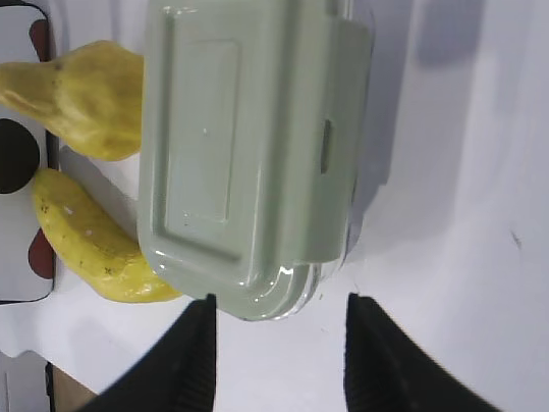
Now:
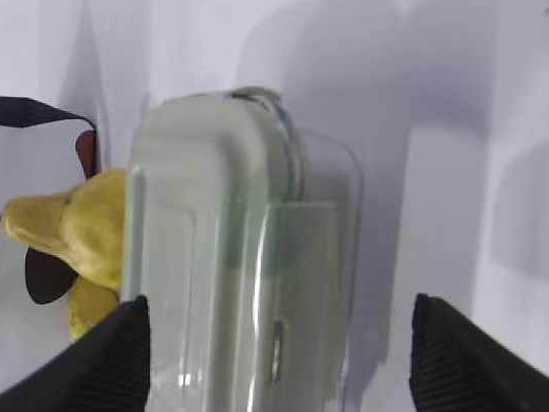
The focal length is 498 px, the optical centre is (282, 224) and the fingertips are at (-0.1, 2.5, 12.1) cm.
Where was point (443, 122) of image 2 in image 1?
out of view
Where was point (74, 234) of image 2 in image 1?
[69, 99]
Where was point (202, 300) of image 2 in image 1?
[252, 114]
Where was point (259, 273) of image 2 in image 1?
[316, 76]
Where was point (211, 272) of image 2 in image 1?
[265, 85]
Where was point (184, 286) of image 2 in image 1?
[229, 109]
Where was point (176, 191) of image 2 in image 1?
[216, 23]
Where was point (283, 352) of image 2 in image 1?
[330, 148]
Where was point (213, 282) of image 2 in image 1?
[268, 93]
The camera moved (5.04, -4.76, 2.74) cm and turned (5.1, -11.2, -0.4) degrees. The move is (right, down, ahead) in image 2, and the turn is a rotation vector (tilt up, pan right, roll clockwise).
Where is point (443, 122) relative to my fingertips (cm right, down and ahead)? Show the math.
In image 1: out of view, so can't triangulate
Estimated depth ≈ 15.7 cm
Right of the camera = (x - centre x) × depth / focal length = (443 - 282) × 15.7 / 498 = 5.1 cm
Down from the camera = (y - centre y) × depth / focal length = (122 - 224) × 15.7 / 498 = -3.2 cm
Offset = (right, down, depth) - fingertips = (5.1, -3.2, 15.7) - (-0.1, 2.5, 12.1) = (5.2, -5.7, 3.6) cm
Between the fingers? no
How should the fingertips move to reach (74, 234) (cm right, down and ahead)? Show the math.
In image 1: (69, 99)
Lens distortion: small
Corrected for the turn = (69, 99) rotated by (-5.1, 11.2, 0.4) degrees = (180, 150)
Parallax in x = 180 - 74 = 106 px
Pixels from centre = 180 - 282 = -102 px
Depth = (focal length × move right - pixels from centre × move ahead) / parallax = (498 × 5.04 - (-102) × 2.74) / 106 = (2509.92 - (-279.48)) / 106 = 2789.4 / 106 = 26.3 cm
Right of the camera = (x - centre x) × depth / focal length = (74 - 282) × 26.3 / 498 = -11.0 cm
Down from the camera = (y - centre y) × depth / focal length = (234 - 224) × 26.3 / 498 = 0.5 cm
Offset = (right, down, depth) - fingertips = (-11.0, 0.5, 26.3) - (-0.1, 2.5, 12.1) = (-10.9, -2.0, 14.2) cm
Between the fingers? no
